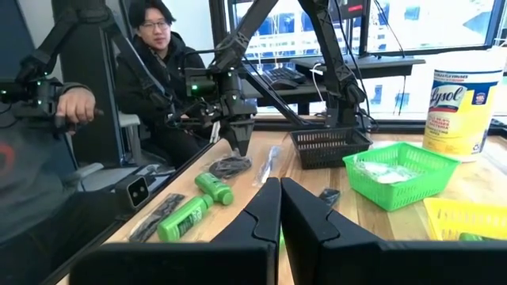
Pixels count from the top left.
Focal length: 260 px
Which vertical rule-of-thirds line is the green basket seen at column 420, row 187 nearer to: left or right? Right.
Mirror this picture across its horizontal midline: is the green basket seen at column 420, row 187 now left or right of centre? Right.
